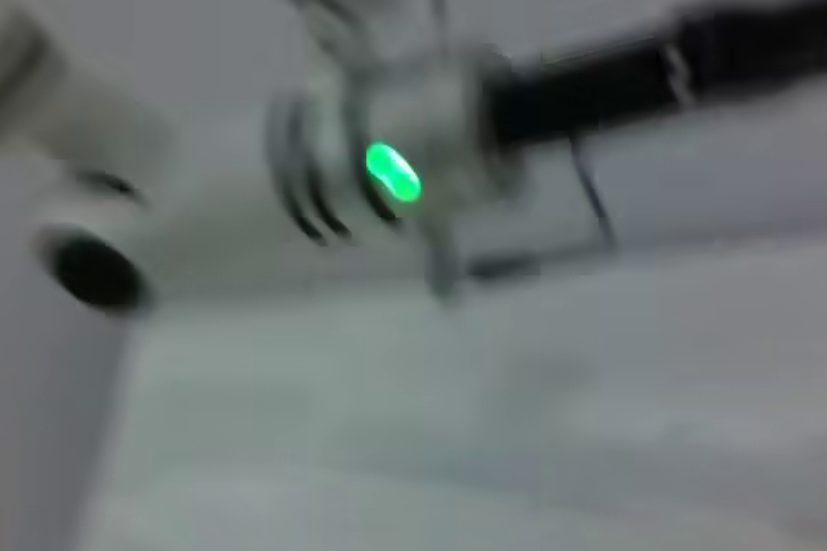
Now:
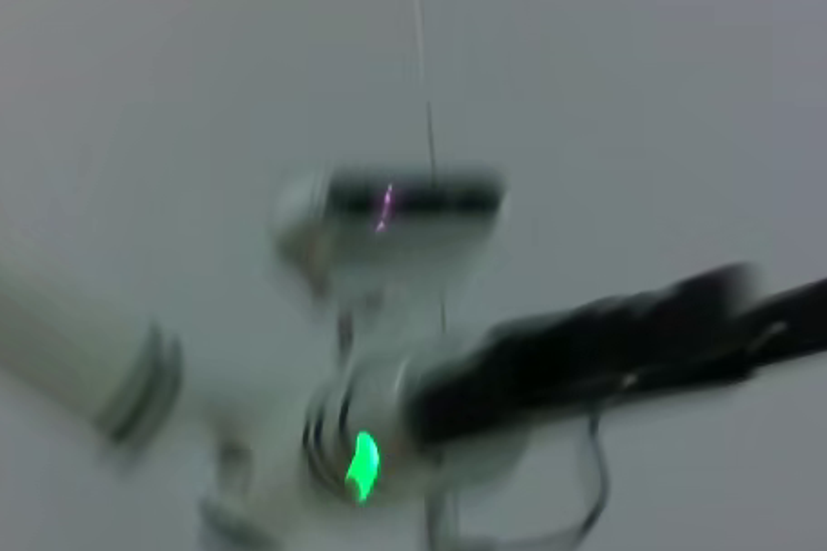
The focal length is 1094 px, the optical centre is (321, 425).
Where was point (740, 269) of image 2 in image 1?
out of view
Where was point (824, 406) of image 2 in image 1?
out of view
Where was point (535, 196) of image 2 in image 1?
out of view
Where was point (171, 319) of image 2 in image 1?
out of view
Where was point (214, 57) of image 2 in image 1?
out of view
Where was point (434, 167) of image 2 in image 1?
out of view
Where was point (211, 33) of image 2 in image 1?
out of view
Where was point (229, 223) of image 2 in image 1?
out of view
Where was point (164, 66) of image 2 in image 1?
out of view
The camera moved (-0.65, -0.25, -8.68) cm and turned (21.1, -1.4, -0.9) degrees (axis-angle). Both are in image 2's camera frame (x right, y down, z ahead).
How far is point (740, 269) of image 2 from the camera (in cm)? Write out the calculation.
In image 1: out of view, so can't triangulate
Depth ≈ 75.8 cm
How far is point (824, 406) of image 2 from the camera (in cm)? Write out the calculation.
In image 1: out of view, so can't triangulate
Depth ≈ 78.2 cm
